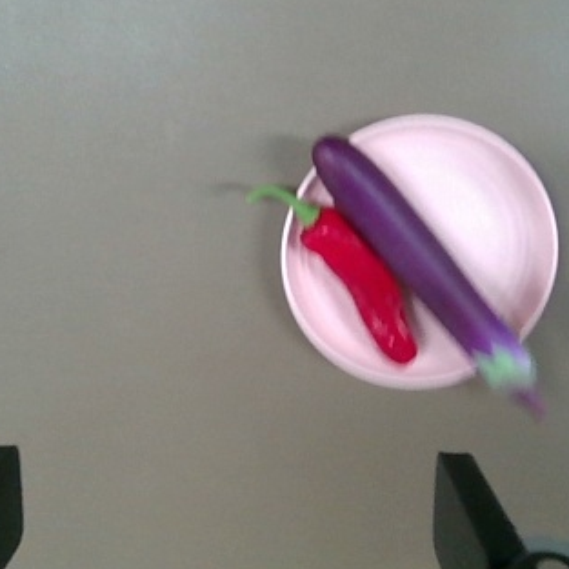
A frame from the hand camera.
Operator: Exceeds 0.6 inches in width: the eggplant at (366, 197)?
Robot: Yes
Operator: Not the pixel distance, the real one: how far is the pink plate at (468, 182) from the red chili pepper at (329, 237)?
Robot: Roughly 4.4 inches
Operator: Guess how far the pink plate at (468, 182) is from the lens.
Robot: Roughly 20.3 inches
